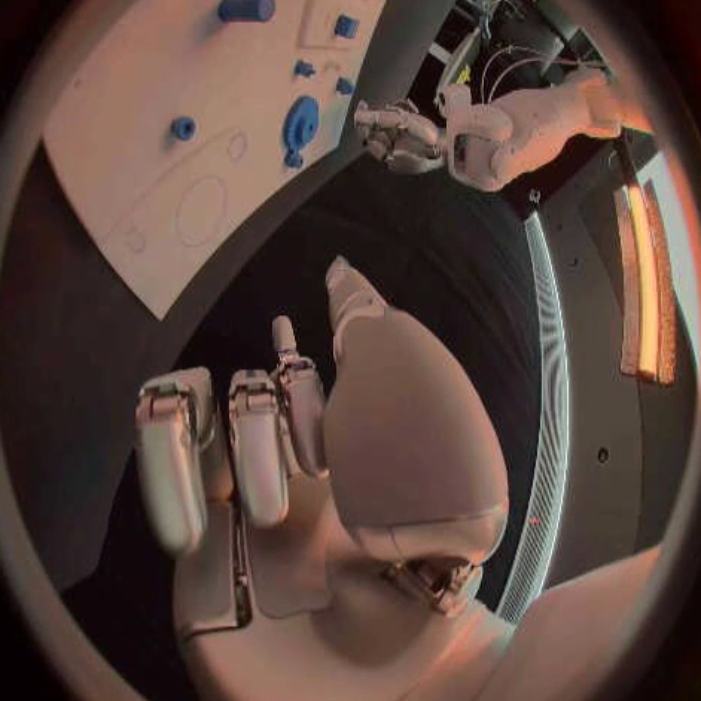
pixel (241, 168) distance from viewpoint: 16.2cm
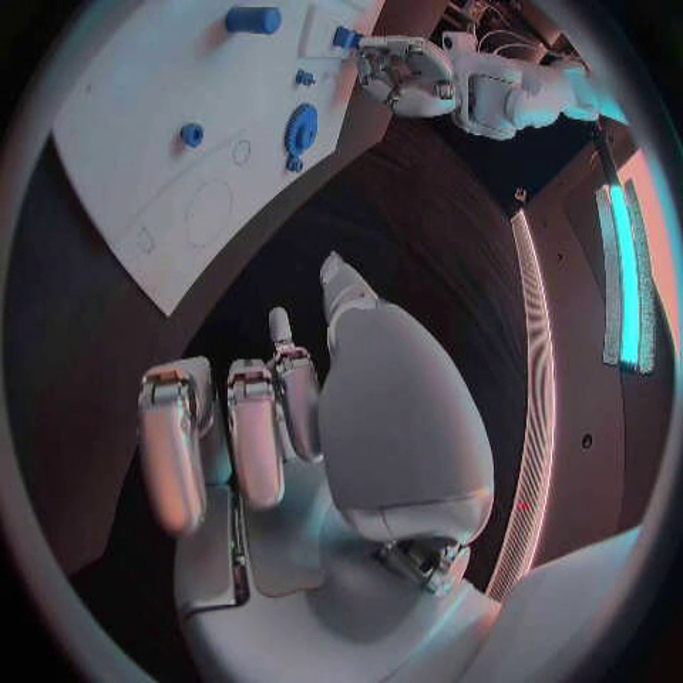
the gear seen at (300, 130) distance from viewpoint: 18.7cm
